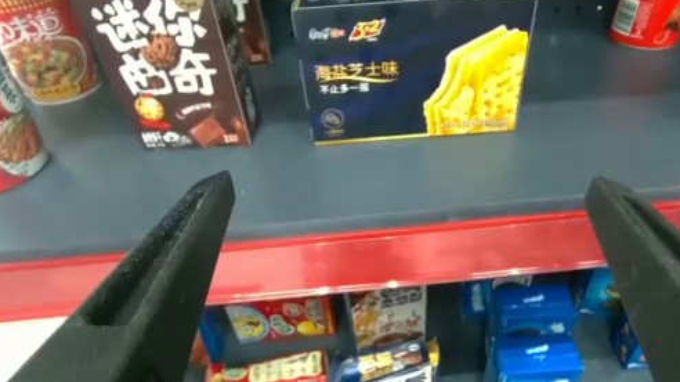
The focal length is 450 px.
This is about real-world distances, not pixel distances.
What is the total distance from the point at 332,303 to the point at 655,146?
43.0cm

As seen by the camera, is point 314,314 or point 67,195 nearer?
point 67,195

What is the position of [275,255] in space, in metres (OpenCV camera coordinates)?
(-0.041, 0.042, 0.296)

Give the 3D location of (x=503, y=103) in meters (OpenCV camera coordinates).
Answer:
(0.126, -0.067, 0.341)

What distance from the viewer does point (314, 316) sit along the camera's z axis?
60.8 cm

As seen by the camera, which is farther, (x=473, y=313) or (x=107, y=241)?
(x=473, y=313)

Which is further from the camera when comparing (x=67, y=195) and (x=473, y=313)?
(x=473, y=313)

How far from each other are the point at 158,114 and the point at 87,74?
0.154 m

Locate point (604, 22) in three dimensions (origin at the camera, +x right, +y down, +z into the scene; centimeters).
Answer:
(30.3, -19.2, 50.0)

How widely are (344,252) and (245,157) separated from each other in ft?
0.434

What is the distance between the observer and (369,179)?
1.088 ft

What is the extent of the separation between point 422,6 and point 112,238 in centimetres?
26.2

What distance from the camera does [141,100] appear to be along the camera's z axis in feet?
1.206

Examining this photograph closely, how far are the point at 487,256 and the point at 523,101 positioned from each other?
0.170m

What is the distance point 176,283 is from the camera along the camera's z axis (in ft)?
0.299

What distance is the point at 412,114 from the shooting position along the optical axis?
351 mm

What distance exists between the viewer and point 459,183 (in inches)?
12.42

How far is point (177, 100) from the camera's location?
36.4cm

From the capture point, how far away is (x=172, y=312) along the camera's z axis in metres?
0.089

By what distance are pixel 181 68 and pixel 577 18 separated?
0.432 metres

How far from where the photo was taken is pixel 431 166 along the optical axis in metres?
0.335
